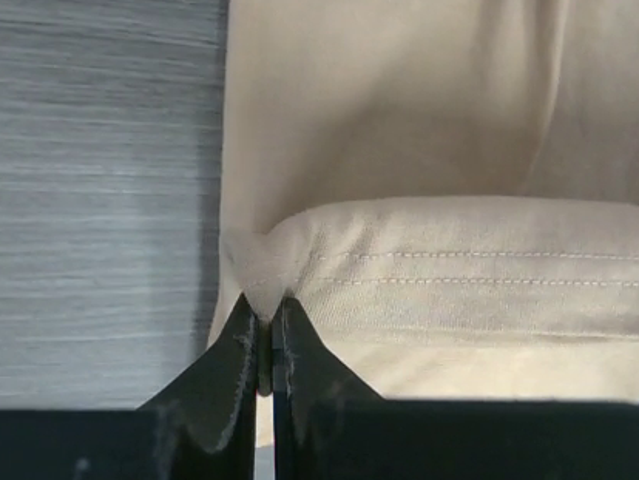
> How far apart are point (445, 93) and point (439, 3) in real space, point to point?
Approx. 3.0 cm
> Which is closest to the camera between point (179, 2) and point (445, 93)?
Point (179, 2)
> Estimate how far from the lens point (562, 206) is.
Approx. 17.1 cm
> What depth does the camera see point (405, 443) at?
Approx. 3.3 cm
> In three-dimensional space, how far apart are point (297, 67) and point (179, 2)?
Approx. 4.2 cm
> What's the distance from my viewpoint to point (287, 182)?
Approx. 21.3 cm
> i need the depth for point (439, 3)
Approx. 19.9 cm
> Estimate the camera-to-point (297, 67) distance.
Approx. 19.7 cm
